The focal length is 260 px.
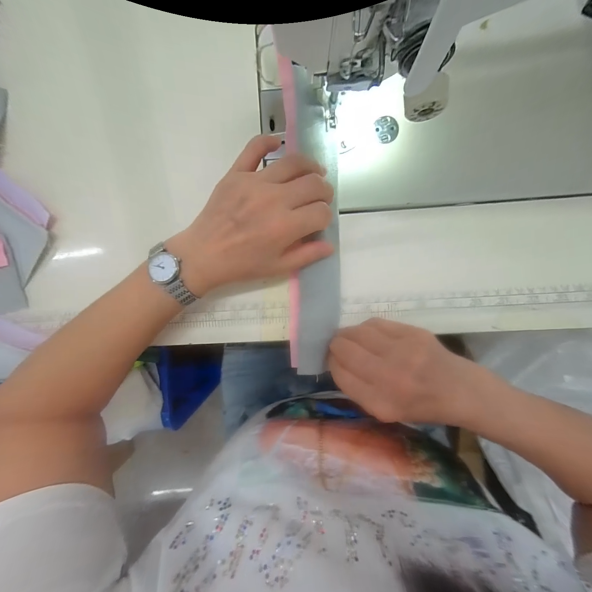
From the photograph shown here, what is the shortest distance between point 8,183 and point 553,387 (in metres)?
0.66

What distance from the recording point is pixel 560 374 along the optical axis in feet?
1.09

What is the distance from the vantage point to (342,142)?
247mm

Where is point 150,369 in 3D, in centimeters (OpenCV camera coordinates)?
(-30.1, 15.2, 54.4)

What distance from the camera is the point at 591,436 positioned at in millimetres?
206

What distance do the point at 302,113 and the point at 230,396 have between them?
16.00 inches

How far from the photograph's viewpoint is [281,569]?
0.479 feet

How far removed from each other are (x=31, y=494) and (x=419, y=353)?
0.850ft

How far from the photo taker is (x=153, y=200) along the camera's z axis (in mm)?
509

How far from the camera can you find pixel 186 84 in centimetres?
59.0

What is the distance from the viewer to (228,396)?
445 millimetres

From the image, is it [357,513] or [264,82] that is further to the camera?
[264,82]

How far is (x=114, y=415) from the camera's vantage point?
1.586ft

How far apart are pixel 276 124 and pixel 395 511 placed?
327mm

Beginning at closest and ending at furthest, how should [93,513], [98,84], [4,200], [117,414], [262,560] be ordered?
1. [262,560]
2. [93,513]
3. [4,200]
4. [98,84]
5. [117,414]

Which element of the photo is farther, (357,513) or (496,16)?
(496,16)

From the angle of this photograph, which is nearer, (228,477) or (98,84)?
(228,477)

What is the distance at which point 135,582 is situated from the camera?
0.15 metres

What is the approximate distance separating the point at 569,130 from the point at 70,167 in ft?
1.84

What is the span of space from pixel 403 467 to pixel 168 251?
237mm

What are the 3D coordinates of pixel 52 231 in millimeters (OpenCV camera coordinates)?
(-245, -65, 265)

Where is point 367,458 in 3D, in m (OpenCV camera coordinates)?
(0.053, 0.122, 0.197)

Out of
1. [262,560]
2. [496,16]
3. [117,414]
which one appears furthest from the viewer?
[117,414]
